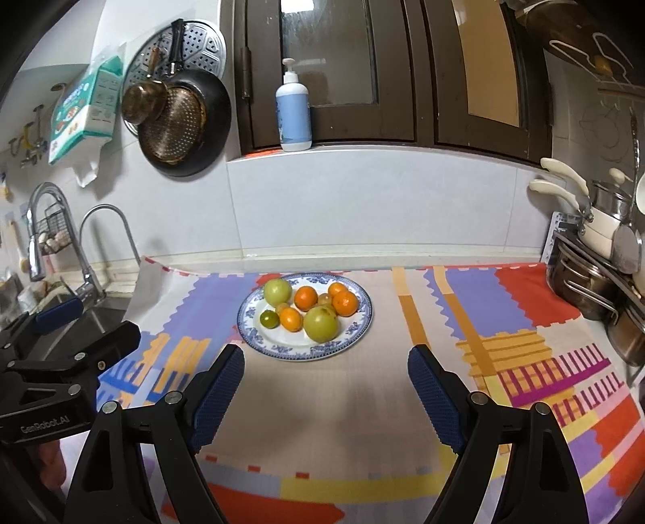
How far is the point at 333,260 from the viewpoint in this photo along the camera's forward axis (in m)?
0.490

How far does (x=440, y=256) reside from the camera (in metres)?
0.469

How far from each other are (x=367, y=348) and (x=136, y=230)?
605mm

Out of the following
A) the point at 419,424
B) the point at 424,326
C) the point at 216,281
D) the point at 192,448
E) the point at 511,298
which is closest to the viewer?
the point at 192,448

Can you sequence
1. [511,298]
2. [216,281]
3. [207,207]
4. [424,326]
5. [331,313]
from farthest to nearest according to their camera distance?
[216,281]
[207,207]
[511,298]
[424,326]
[331,313]

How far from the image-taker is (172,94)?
290mm

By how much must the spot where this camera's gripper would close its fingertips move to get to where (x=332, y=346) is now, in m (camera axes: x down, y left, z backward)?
(0.057, -0.007, -0.195)

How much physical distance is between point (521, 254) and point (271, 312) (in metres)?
0.563

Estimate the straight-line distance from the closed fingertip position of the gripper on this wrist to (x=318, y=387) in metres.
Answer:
0.181

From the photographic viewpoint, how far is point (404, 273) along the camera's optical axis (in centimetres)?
47.8

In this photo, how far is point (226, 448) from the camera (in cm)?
20.6

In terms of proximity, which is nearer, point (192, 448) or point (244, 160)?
point (192, 448)

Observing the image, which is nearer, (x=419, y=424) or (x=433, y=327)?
(x=419, y=424)

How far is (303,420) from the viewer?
0.792 feet

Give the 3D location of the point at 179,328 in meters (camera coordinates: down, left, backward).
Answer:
(0.092, 0.262, -0.381)

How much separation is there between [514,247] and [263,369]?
57.9 centimetres

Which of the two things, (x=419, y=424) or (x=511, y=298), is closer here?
(x=419, y=424)

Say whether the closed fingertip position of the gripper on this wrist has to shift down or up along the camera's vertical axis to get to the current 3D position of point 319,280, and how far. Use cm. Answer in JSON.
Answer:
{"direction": "up", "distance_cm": 3.0}

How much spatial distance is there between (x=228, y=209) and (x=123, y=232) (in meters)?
0.347

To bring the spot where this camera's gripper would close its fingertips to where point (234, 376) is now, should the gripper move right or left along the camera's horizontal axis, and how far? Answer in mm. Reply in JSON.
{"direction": "left", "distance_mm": 42}

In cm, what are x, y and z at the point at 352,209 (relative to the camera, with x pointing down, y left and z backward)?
(-12.6, -4.8, -45.0)

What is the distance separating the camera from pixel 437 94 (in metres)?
0.367

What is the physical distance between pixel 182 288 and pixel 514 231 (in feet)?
2.510

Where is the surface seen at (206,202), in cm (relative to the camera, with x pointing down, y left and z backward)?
(-15.3, 24.6, -45.2)

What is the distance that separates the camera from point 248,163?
410mm

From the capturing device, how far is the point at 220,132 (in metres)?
0.360

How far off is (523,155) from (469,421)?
640 mm
